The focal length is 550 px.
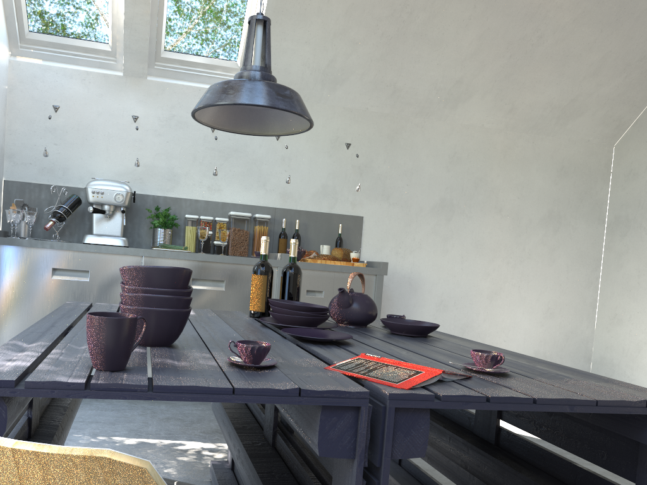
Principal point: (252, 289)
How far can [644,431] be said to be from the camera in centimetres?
129

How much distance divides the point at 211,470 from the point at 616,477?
7.43ft

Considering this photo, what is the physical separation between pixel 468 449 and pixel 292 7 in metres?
3.27

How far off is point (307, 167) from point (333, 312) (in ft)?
8.24

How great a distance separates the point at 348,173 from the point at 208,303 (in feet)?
5.60

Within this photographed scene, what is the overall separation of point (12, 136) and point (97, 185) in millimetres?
832

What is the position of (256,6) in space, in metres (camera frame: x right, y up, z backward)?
(0.03, 2.06, -4.02)

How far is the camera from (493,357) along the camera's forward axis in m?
1.41

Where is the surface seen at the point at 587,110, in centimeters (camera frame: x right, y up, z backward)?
(290, 156, -479)

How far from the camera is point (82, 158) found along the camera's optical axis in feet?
13.8

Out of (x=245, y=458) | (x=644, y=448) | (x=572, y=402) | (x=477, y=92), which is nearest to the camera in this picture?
(x=572, y=402)

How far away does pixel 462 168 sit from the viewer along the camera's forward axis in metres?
4.84

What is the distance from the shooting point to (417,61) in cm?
432

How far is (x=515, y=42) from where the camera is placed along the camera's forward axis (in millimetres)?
4258

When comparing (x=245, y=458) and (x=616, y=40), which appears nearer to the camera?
(x=245, y=458)

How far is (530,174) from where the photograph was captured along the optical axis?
4.97 meters

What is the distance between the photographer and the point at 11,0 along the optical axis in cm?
383

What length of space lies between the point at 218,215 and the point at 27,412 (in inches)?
118

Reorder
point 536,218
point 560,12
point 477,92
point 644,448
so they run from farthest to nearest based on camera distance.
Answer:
point 536,218 > point 477,92 > point 560,12 > point 644,448

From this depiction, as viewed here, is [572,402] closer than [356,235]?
Yes

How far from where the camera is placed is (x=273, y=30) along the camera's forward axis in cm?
405

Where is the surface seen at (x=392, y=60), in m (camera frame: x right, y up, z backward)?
(1.08, 1.78, -4.30)
